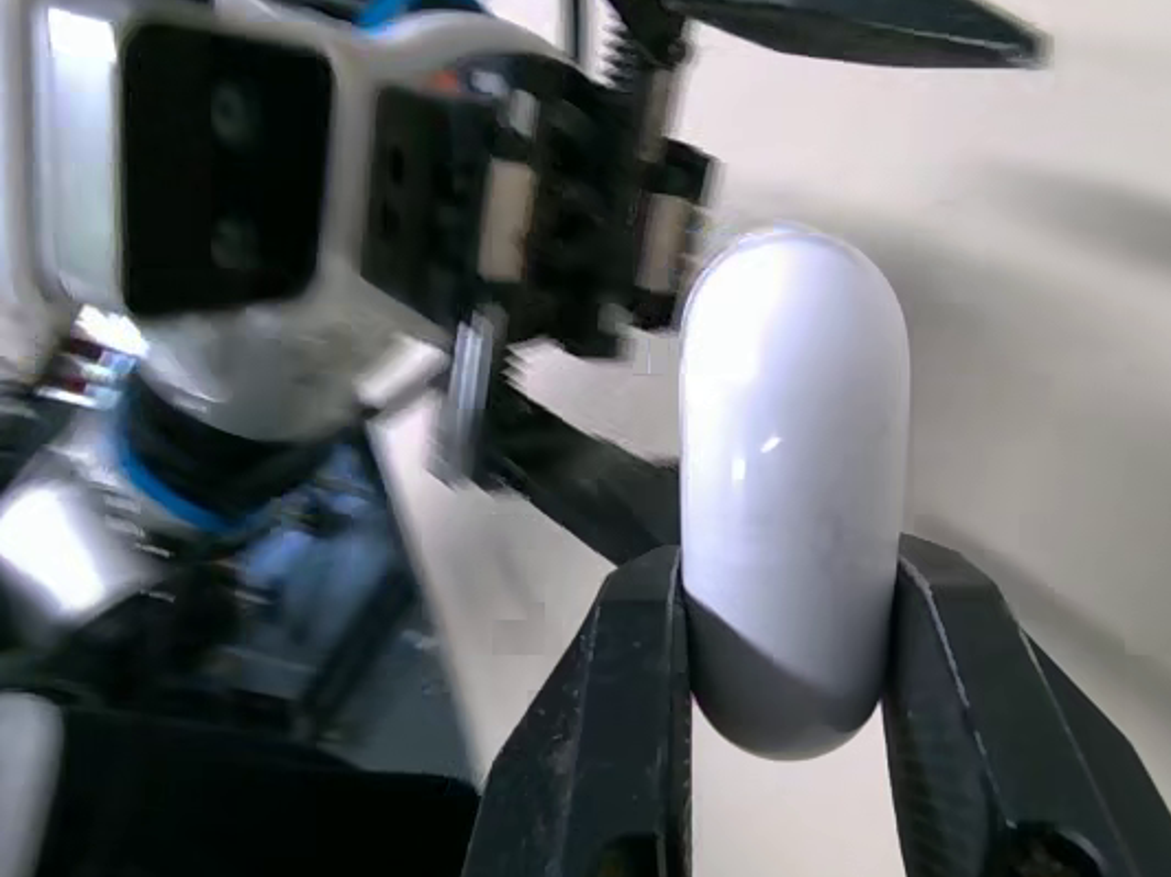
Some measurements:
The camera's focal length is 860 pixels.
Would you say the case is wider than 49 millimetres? no
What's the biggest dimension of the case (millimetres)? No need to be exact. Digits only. 50
